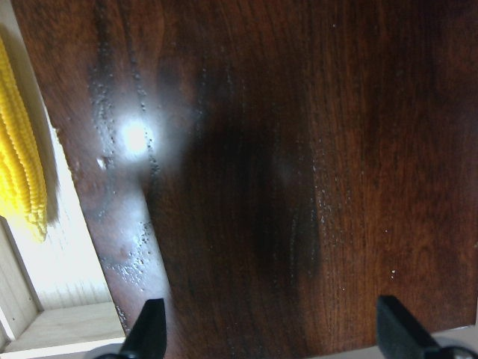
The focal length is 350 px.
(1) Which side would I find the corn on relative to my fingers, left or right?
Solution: left
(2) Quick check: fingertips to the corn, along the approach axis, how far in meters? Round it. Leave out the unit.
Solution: 0.10
